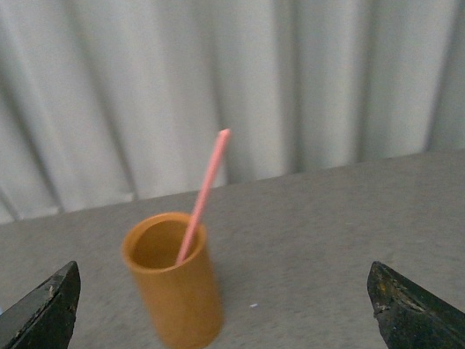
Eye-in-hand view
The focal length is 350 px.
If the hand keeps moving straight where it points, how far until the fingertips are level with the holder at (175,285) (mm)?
156 mm
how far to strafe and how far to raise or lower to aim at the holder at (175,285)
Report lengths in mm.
Left by 20 mm, down by 161 mm
